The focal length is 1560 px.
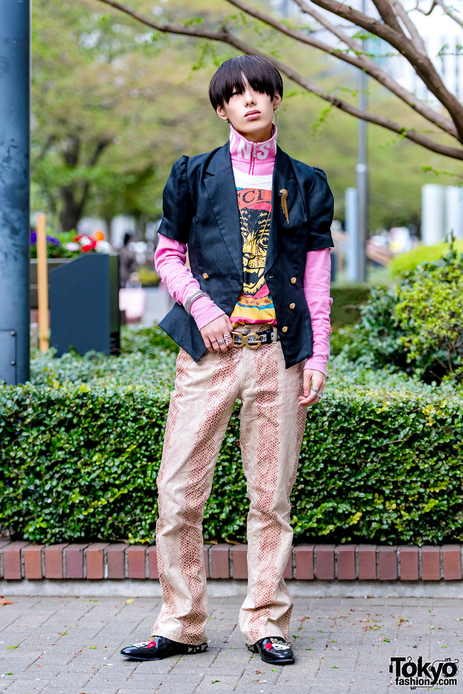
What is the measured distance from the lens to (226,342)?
5412 mm

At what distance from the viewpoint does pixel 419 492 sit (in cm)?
705

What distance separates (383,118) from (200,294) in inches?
185

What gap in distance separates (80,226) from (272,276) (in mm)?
73388

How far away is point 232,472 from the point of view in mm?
7178

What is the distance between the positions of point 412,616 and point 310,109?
44.3 meters

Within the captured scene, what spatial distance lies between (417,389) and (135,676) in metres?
2.72

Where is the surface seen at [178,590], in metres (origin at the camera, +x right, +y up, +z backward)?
(-0.19, -0.88, -5.64)

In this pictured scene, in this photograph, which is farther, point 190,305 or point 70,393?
point 70,393

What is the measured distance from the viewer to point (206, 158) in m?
5.69

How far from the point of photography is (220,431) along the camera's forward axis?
5674 millimetres

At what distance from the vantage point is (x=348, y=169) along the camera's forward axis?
59764 mm

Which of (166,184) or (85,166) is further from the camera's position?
(85,166)

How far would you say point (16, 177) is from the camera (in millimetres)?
7656

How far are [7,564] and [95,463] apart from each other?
64 cm

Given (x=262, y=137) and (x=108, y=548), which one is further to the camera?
(x=108, y=548)

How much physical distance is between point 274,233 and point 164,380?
276cm

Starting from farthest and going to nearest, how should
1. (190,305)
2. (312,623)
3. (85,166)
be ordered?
(85,166)
(312,623)
(190,305)

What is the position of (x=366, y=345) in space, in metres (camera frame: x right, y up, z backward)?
(0.89, 0.01, -10.38)

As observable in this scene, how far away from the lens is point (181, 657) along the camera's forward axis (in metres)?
5.86

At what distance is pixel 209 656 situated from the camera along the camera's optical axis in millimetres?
5898

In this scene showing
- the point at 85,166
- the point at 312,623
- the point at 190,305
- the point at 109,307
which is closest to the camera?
the point at 190,305

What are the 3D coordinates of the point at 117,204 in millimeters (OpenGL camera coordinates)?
(-5314, 6651, -72839)
